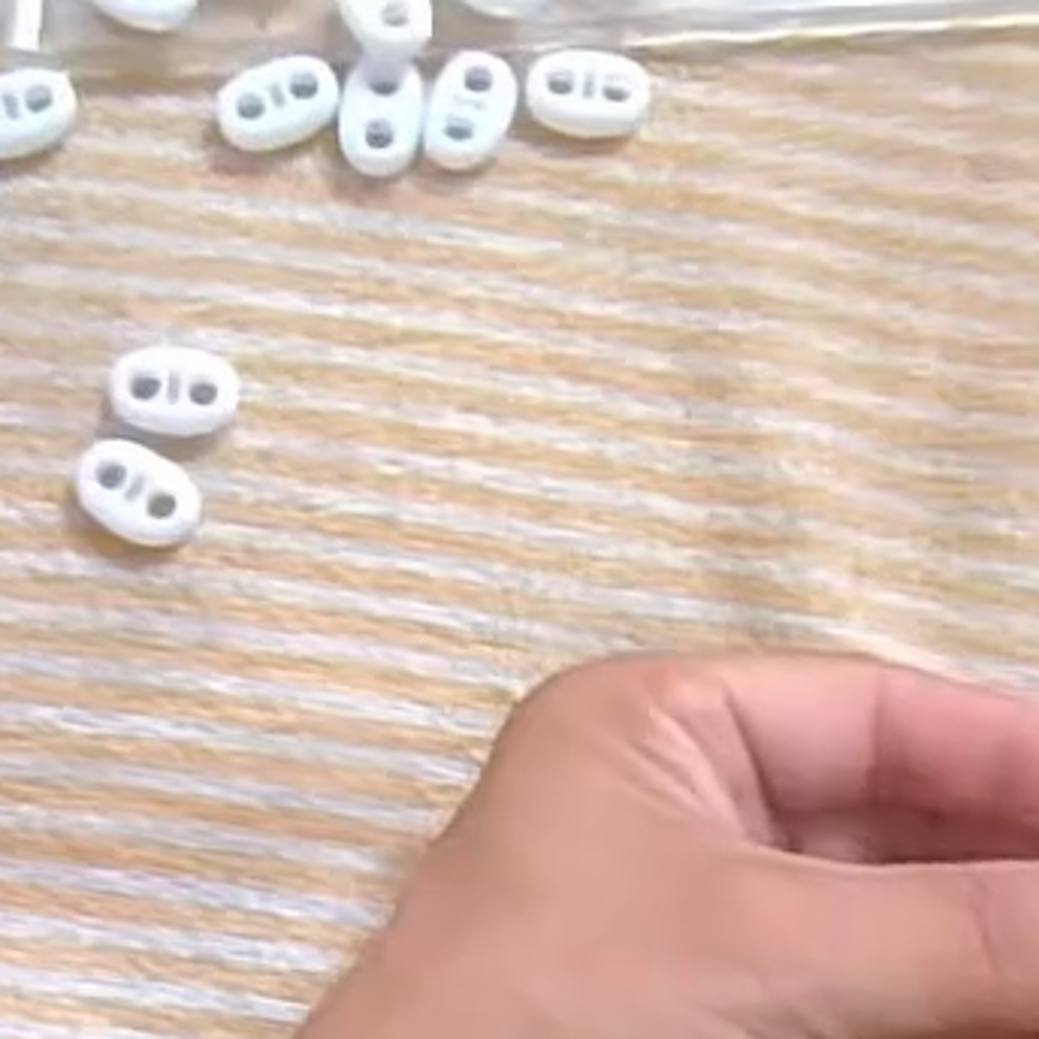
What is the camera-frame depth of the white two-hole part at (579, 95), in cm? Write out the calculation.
Opposite edges: (522, 93), (652, 93)
Physical size across the view ≈ 2.4 cm
Size in pixels = 652 - 522 = 130 px
Focal length ≈ 1770 px
Distance from the camera = focal length · physical size / size in pixels = 1770 · 2.4 / 130 = 32.7 cm
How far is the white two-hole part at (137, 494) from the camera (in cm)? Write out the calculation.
Opposite edges: (76, 463), (198, 529)
Physical size across the view ≈ 2.4 cm
Size in pixels = √((198 - 76)² + (529 - 463)²) = 139 px
Distance from the camera = focal length · physical size / size in pixels = 1770 · 2.4 / 139 = 30.6 cm
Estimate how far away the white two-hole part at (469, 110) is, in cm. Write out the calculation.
Opposite edges: (469, 50), (469, 170)
Physical size across the view ≈ 2.2 cm
Size in pixels = 170 - 50 = 120 px
Distance from the camera = focal length · physical size / size in pixels = 1770 · 2.2 / 120 = 32.5 cm
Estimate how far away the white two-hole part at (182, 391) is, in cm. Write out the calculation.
Opposite edges: (106, 391), (241, 391)
Physical size across the view ≈ 2.4 cm
Size in pixels = 241 - 106 = 135 px
Distance from the camera = focal length · physical size / size in pixels = 1770 · 2.4 / 135 = 31.5 cm
